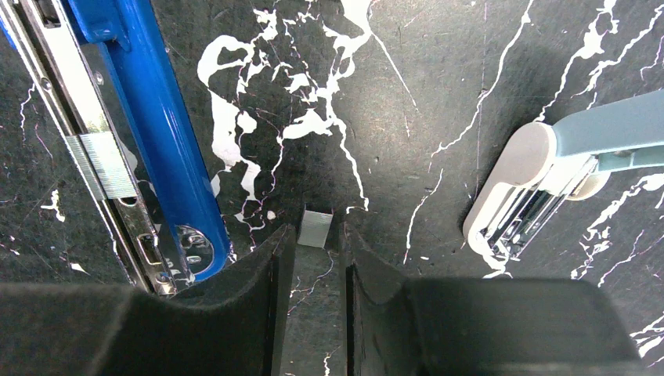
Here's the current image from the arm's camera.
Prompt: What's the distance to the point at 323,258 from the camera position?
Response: 16.7 centimeters

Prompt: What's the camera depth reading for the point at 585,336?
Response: 3.1 centimeters

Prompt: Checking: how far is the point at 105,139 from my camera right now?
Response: 9.9 centimeters

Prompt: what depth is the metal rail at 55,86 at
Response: 9.1 centimeters

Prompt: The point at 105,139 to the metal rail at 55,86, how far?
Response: 1.8 centimeters

